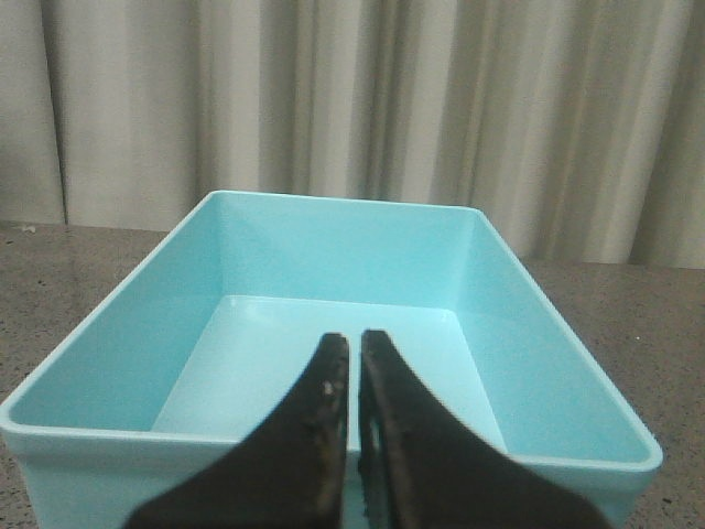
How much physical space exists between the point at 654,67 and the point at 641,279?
24.1 cm

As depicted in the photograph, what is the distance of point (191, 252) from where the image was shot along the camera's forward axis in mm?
408

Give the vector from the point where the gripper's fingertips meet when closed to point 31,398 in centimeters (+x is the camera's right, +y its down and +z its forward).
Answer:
(-12.4, 2.7, 9.5)

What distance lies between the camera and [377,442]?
0.252 feet

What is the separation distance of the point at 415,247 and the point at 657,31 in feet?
1.226

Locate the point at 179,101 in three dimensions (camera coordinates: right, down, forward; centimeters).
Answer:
(-19.2, -15.5, 60.1)

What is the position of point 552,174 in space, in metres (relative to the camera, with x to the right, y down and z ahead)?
(0.239, -0.081, 0.655)

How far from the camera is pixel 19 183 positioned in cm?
62.7

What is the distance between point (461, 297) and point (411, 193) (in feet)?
0.629

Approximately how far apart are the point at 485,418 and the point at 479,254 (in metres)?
0.139

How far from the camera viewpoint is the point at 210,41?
1.962 feet

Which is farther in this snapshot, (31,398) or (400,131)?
(400,131)

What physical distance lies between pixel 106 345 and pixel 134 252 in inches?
13.23

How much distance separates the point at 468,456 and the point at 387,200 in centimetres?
60.9

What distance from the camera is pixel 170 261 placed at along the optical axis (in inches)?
14.27

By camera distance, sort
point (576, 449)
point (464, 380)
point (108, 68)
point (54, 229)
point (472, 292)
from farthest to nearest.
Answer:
point (54, 229) → point (108, 68) → point (472, 292) → point (464, 380) → point (576, 449)

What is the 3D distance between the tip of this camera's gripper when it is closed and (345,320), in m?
0.364

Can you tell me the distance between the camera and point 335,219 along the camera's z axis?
0.483 meters

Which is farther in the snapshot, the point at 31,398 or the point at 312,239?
the point at 312,239

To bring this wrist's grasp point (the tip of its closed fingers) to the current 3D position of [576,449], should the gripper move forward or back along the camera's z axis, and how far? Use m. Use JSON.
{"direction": "forward", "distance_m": 0.135}

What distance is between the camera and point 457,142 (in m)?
0.643

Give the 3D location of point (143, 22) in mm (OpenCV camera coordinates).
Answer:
(-214, -225, 560)

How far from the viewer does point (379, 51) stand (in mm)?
605

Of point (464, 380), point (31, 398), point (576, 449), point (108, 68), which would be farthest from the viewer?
point (108, 68)

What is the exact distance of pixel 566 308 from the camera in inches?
21.90

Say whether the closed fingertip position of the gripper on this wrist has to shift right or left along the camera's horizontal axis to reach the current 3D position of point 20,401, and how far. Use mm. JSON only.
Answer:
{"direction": "left", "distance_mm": 124}
